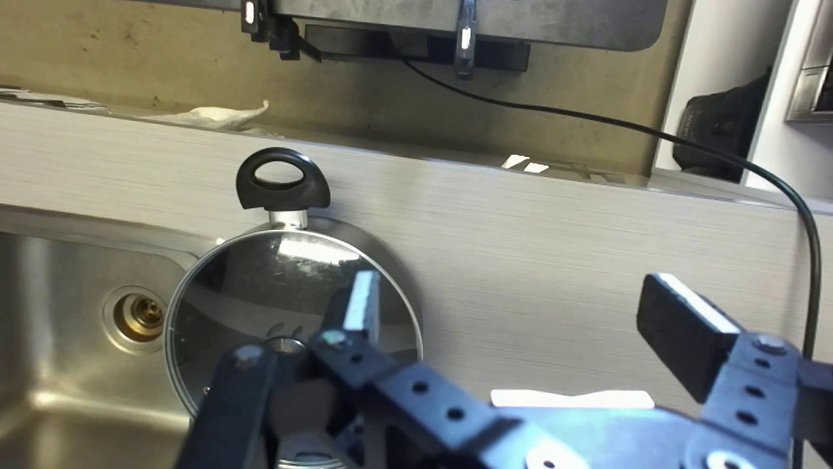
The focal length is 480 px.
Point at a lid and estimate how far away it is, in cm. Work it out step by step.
Location: (258, 290)
Endpoints: (165, 337), (394, 281)
Span in the image = √((394 - 165)² + (337 - 281)²) = 236 px
Actual span ≈ 22.4 cm
Depth = focal length × actual span / span in the image = 480 × 22.4 / 236 = 45.6 cm
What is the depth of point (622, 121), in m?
1.282
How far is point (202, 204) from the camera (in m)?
0.532
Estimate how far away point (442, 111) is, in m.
1.385
